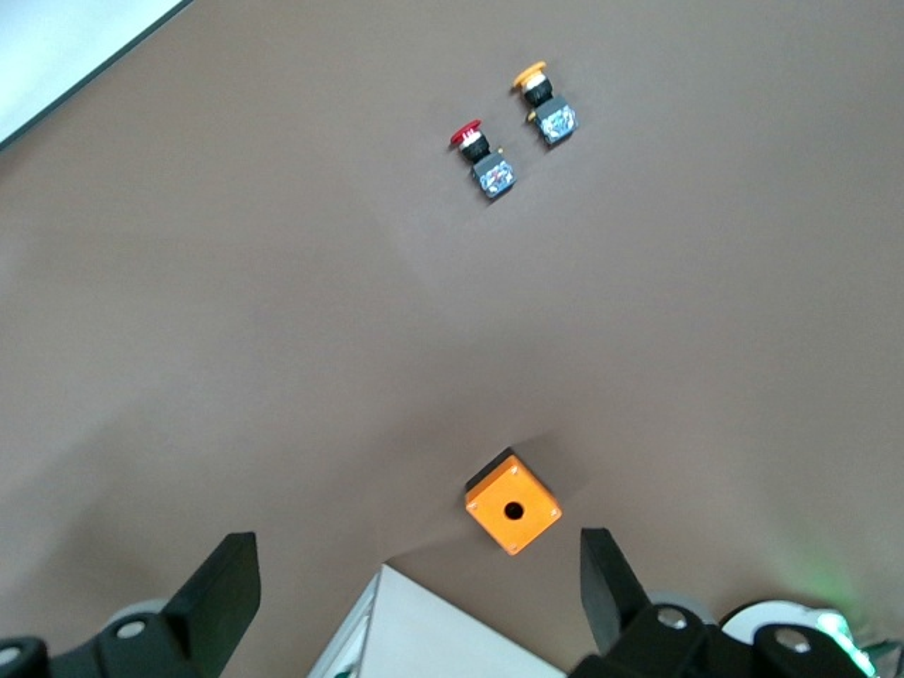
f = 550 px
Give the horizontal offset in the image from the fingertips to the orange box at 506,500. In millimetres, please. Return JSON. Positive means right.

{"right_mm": 69}

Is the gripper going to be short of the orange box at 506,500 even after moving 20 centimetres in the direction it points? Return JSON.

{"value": true}

